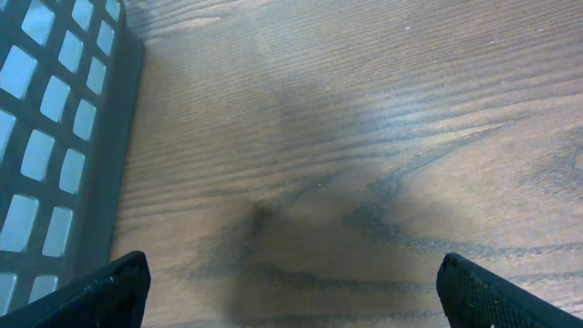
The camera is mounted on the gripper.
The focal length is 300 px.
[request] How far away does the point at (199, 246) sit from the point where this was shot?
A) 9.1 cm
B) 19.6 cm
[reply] B
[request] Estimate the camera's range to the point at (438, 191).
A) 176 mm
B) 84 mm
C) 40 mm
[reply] A
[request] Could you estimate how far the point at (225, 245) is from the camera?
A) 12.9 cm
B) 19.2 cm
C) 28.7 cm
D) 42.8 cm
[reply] B
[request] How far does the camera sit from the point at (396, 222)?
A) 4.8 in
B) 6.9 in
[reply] B
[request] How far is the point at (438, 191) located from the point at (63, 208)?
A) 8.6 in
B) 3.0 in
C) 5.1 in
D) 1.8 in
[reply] A
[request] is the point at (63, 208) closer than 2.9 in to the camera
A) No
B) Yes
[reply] A
